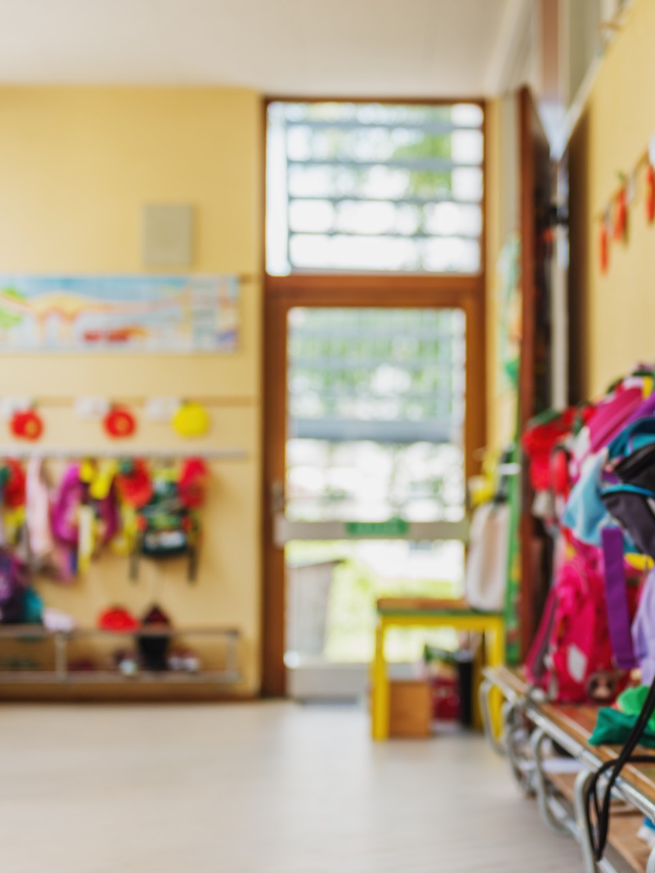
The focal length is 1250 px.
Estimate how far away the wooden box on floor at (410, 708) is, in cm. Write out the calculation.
Opposite edges: (410, 680), (410, 738)
Physical span: about 28.5 cm
Span in the image = 738 - 680 = 58 px
Distance = focal length * physical span / span in the image = 1250 * 28.5 / 58 = 614.2 cm
